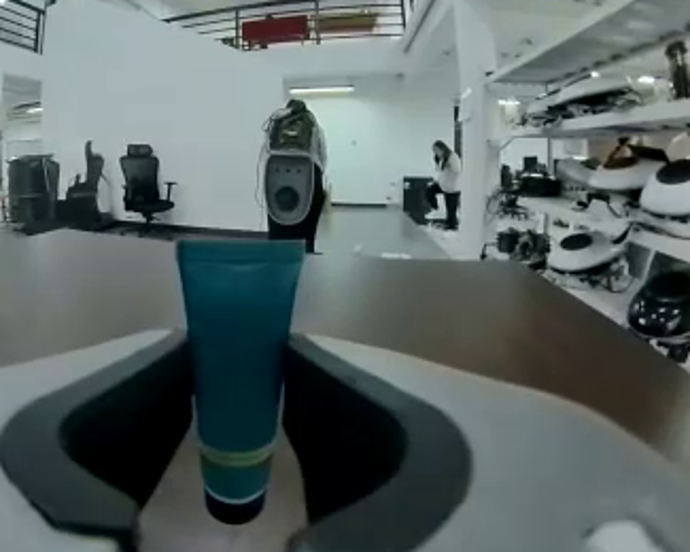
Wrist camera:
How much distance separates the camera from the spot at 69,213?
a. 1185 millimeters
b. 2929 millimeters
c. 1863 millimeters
c
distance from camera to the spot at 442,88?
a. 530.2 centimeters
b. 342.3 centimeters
a
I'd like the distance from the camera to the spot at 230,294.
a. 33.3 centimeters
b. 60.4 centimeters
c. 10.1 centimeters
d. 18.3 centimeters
c
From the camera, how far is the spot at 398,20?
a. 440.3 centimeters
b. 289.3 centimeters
a
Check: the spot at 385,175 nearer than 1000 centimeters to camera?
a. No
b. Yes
b
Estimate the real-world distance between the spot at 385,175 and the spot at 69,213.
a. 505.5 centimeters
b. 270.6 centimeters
a
